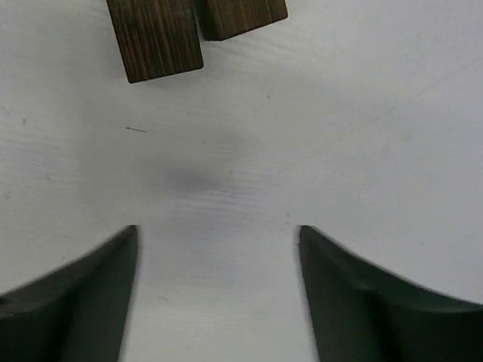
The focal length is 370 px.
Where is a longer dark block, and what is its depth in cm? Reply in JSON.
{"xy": [149, 3], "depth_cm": 12.8}
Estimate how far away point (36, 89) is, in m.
0.15
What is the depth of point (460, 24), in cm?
18.9
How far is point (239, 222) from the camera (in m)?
0.20
